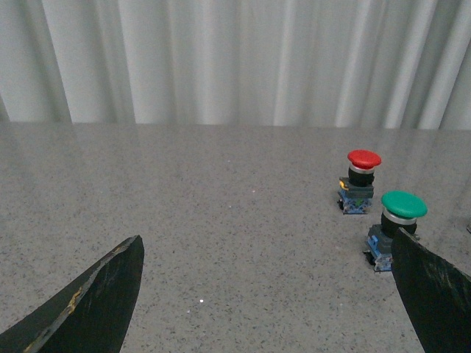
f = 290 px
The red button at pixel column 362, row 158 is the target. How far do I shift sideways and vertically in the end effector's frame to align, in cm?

Right 14.0 centimeters, then down 7.9 centimeters

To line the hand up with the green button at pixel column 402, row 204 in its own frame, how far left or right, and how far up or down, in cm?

Right 14.5 centimeters, then down 8.2 centimeters

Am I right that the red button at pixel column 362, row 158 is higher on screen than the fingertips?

Yes

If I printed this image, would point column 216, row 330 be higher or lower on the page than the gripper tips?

Lower

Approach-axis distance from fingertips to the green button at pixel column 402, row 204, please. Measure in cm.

Approximately 14.3 centimeters

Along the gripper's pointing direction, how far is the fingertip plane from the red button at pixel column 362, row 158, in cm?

Approximately 23.1 centimeters

